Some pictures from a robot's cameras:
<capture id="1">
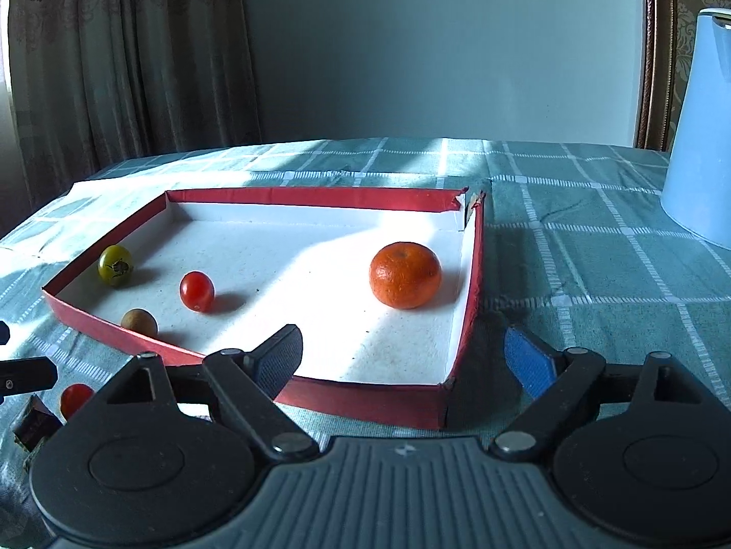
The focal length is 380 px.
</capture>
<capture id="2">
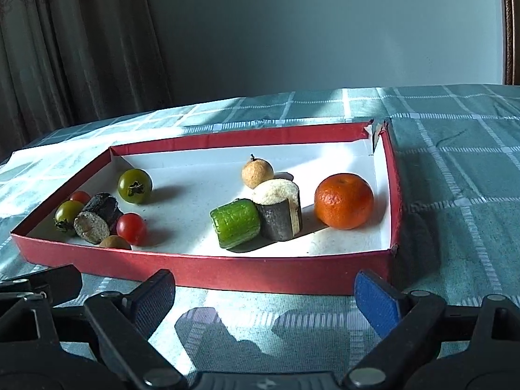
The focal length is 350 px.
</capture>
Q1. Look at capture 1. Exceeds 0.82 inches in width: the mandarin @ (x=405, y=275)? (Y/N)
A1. Y

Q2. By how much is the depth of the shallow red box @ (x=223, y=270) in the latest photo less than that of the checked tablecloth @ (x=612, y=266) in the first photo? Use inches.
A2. 2.5 inches

